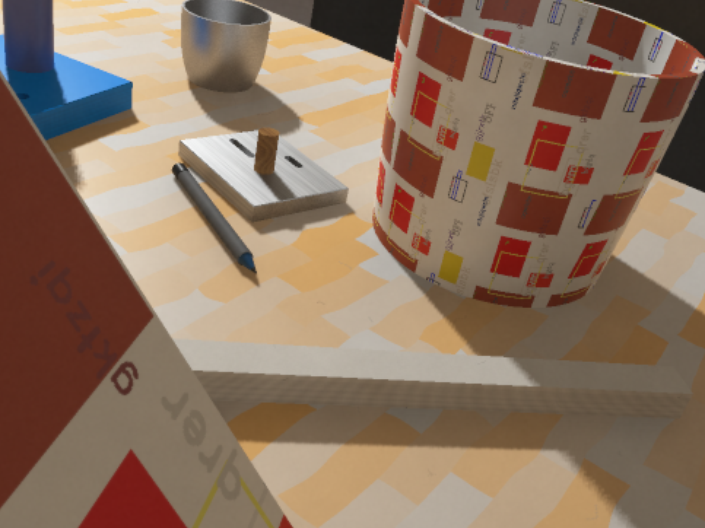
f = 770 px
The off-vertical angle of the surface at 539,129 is 3°.
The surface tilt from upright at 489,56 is 2°.
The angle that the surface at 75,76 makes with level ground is 0°.
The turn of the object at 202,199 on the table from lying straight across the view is 60°.
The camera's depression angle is 32°.
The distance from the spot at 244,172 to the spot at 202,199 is 0.03m.
